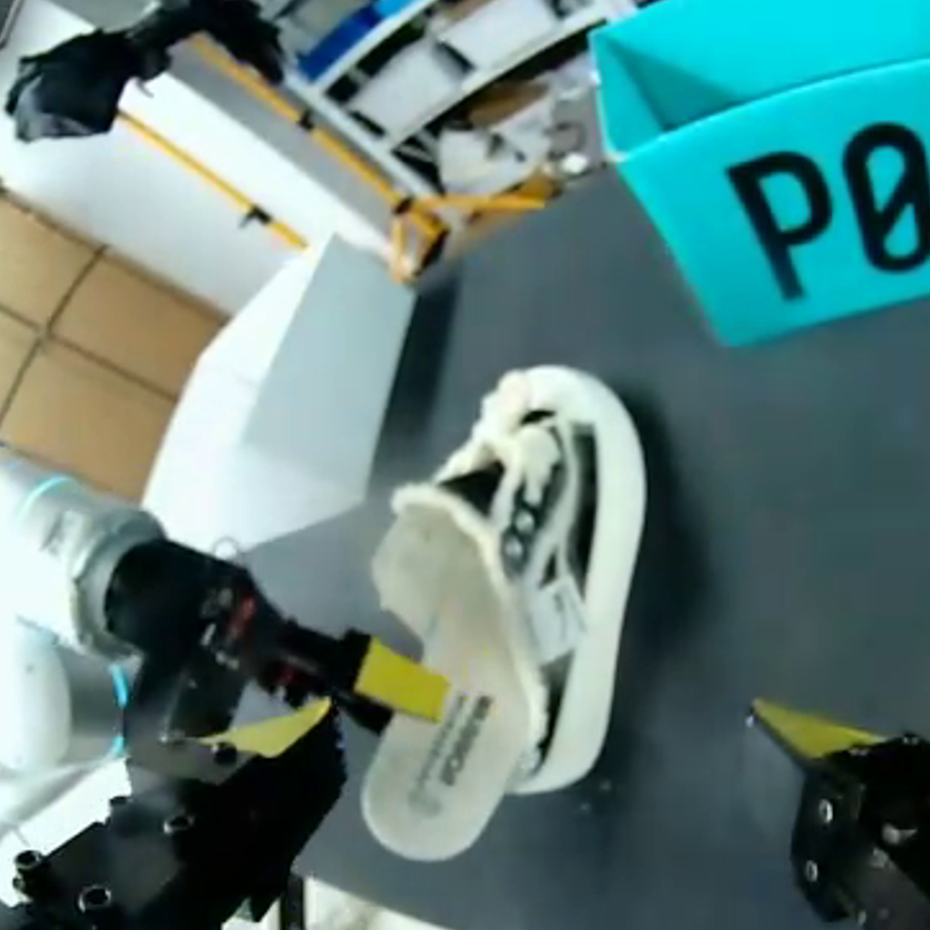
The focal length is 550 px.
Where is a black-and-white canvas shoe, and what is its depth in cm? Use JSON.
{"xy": [507, 556], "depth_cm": 24.6}
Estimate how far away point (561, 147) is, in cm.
150.5
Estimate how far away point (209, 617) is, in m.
0.22
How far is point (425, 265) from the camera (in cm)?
224.9
